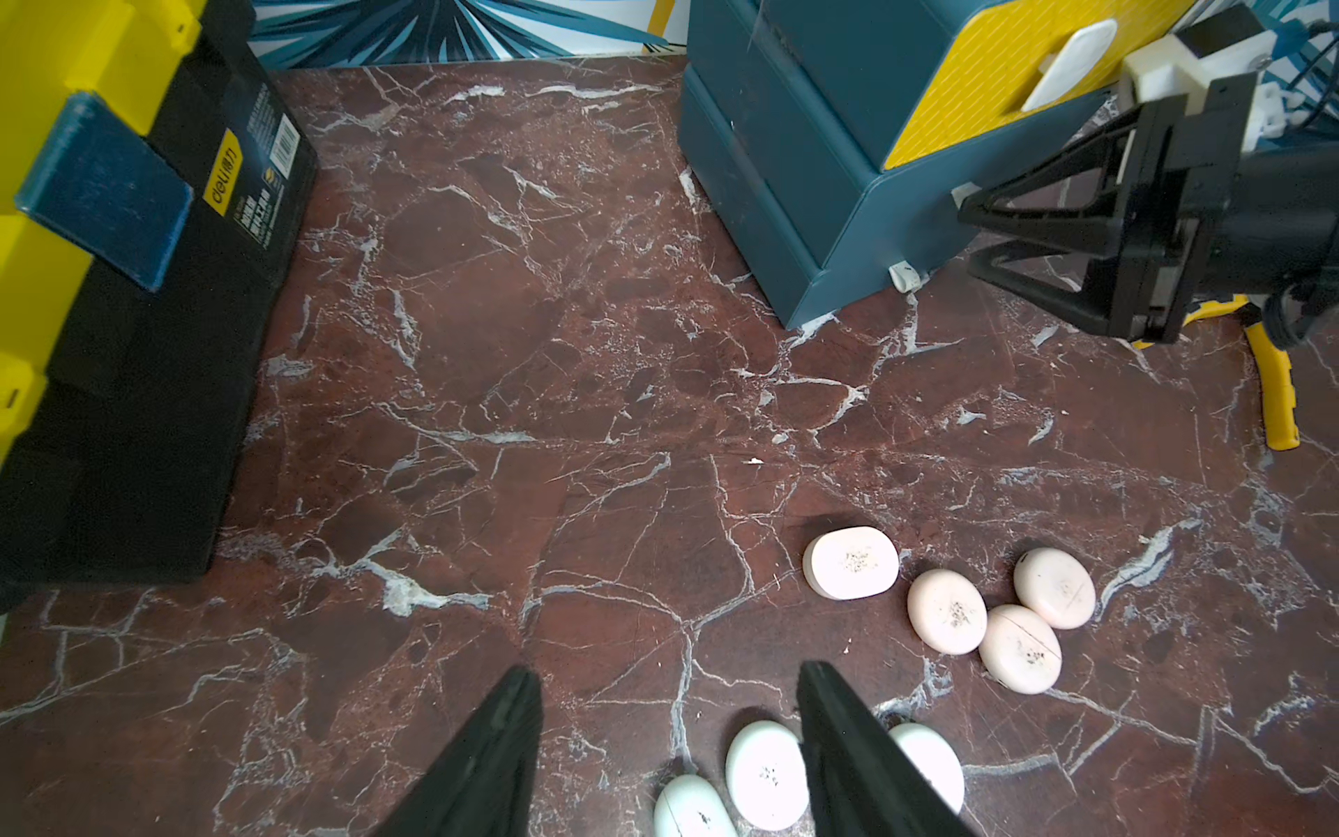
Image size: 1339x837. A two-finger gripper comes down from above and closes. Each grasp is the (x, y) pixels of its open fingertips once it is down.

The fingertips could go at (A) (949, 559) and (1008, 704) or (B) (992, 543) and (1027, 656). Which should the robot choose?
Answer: A

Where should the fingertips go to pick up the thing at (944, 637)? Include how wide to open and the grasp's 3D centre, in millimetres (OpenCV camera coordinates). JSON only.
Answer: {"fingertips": [[988, 588], [1030, 707]], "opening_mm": 70, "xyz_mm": [229, 144, 315]}

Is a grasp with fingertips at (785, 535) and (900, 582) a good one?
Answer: Yes

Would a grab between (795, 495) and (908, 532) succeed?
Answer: No

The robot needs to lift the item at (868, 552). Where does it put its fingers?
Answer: [[833, 517], [852, 617]]

